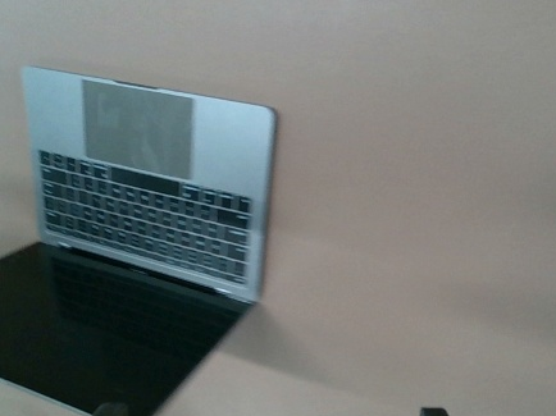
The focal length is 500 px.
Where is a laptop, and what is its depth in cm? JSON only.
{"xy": [106, 311], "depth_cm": 50.3}
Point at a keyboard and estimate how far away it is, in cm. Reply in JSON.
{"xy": [169, 222], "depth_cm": 54.4}
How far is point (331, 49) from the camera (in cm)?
43.8
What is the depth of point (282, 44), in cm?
45.0
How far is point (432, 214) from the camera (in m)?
0.46
